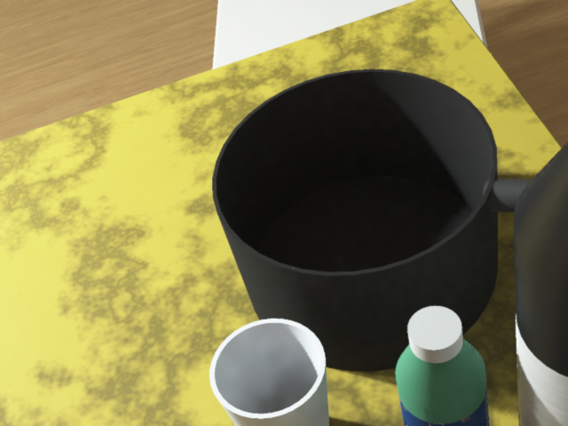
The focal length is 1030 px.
Prompt: Looking at this photo, is the pot located at 364,209 or the bottle located at 441,374 farther from where the picture was taken?
1: the pot
2: the bottle
Response: 1: the pot

Prompt: Tell me which of the surface at 529,243 and the surface at 493,114 is more distant from the lens.
1: the surface at 529,243
2: the surface at 493,114
Response: 2: the surface at 493,114

Prompt: How far away does the surface at 303,153 sit from the point where this was shot?
1: 32.5 in
2: 139.0 in
3: 67.2 in
Response: 1: 32.5 in

Prompt: If I'm looking through this camera, how far away is the surface at 276,376?
1: 27.3 in
2: 12.4 in
Response: 1: 27.3 in

Prompt: Which is closer to the camera if you compare the surface at 542,114 and the surface at 465,145?
1: the surface at 542,114
2: the surface at 465,145
Response: 2: the surface at 465,145

Prompt: If you stretched a string from the bottle located at 441,374 straight to the surface at 303,153, how long would it be?
1: 11.6 in
2: 6.3 in
3: 21.3 in
Response: 1: 11.6 in

Prompt: Less than 41 in from the camera: is that where the surface at 227,193 is?
1: Yes
2: No
Response: 1: Yes

